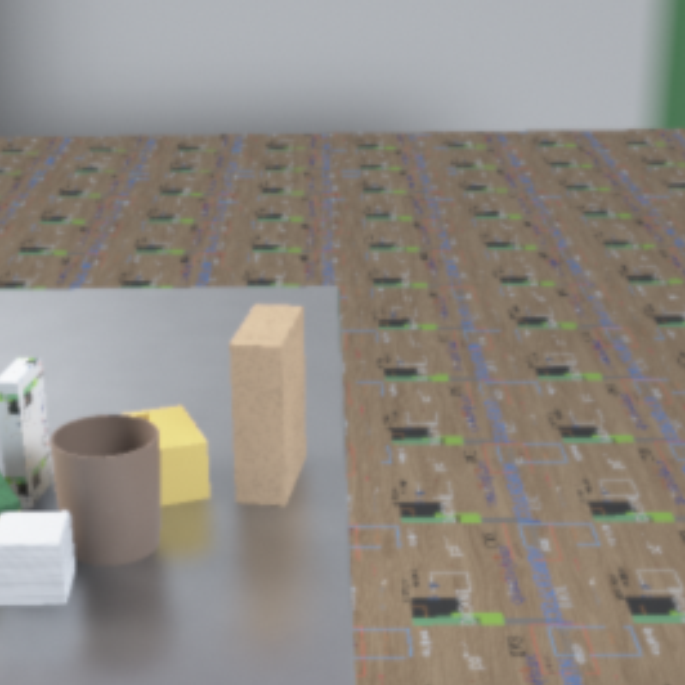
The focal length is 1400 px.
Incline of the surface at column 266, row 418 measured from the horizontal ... 90°
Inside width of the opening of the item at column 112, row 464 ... 5 centimeters
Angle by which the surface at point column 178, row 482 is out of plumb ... 0°
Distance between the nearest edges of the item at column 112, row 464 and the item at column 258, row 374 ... 5 centimeters
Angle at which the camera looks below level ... 20°
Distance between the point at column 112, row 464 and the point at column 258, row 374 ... 10 centimeters
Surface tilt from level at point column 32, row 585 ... 90°
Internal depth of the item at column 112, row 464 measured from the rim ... 6 centimeters
